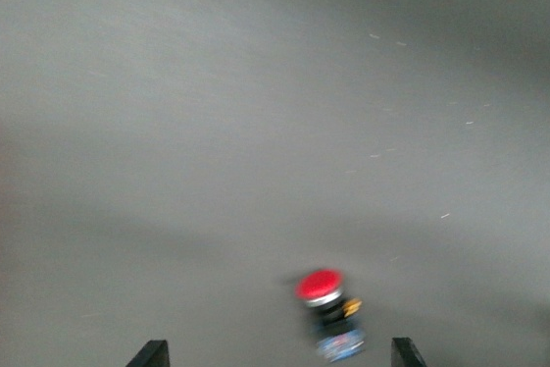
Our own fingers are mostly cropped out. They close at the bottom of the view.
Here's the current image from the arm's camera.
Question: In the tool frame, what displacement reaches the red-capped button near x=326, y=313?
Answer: It's 0.03 m to the right, 0.04 m down and 0.17 m forward.

